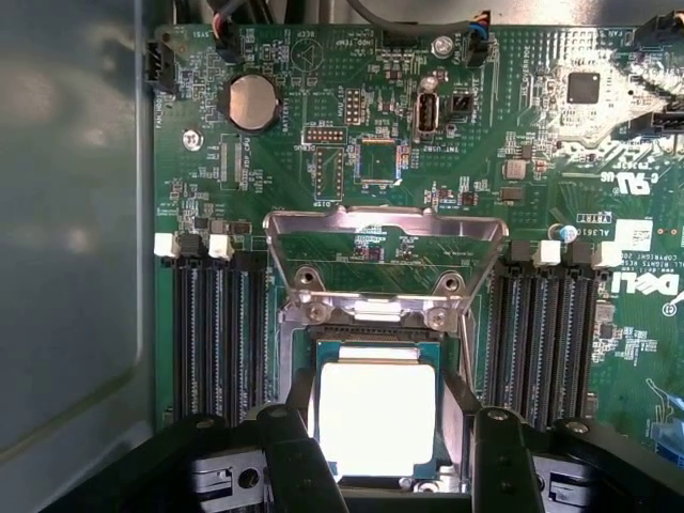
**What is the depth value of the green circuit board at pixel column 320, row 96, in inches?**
6.2 inches

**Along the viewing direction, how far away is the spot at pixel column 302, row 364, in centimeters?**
16.7 centimeters

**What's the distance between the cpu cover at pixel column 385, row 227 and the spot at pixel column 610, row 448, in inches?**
3.9 inches

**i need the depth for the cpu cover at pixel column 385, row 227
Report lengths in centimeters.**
16.1 centimeters

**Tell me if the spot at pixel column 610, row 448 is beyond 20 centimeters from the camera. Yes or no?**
No

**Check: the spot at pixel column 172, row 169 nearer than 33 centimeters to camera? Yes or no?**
Yes

